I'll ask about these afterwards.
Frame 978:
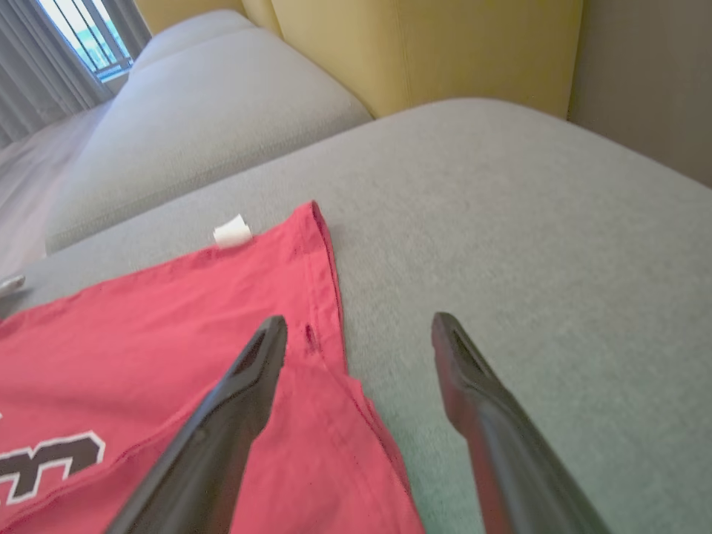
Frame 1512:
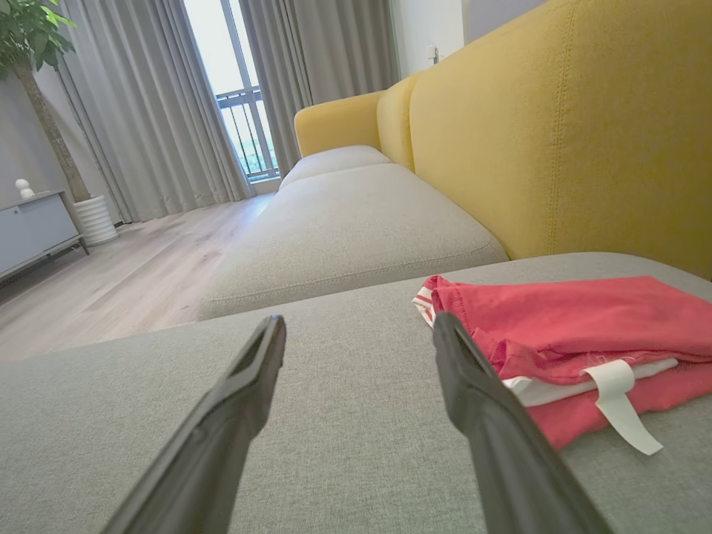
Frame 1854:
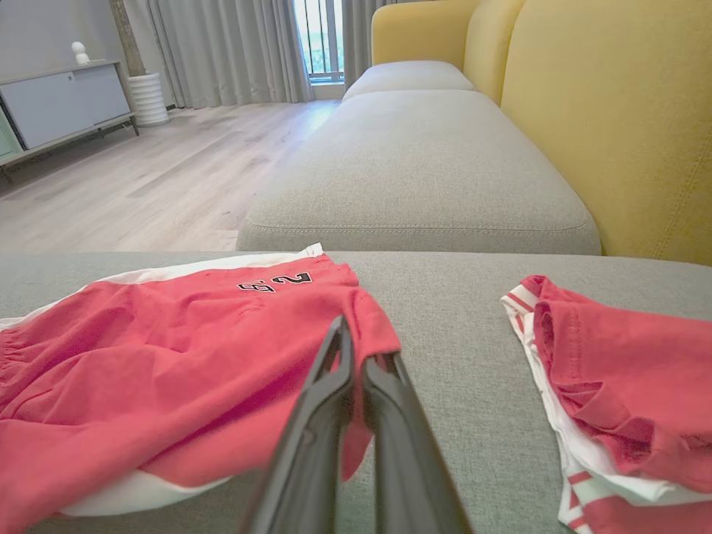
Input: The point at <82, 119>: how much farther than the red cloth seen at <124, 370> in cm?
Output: approx. 207.3 centimeters
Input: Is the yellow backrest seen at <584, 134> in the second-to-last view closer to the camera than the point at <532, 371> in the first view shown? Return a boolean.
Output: false
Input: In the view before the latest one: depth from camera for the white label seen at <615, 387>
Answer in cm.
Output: approx. 20.2 centimeters
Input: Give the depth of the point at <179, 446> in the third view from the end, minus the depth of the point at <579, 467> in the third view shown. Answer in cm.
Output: -10.3 centimeters
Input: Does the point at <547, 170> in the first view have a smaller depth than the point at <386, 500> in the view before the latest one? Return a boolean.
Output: false
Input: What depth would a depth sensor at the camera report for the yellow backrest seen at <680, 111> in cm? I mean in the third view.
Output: approx. 42.1 centimeters
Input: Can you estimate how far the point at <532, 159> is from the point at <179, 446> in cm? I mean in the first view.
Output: approx. 31.4 centimeters
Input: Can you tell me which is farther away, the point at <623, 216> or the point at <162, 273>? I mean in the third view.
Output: the point at <623, 216>
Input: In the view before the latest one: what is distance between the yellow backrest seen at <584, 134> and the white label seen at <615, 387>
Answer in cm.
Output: approx. 41.7 centimeters
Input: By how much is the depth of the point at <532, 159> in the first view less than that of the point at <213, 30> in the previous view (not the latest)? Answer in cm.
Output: 309.5 centimeters
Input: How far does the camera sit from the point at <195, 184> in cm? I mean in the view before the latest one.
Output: approx. 366.0 centimeters
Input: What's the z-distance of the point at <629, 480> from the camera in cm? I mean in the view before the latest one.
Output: approx. 17.5 centimeters
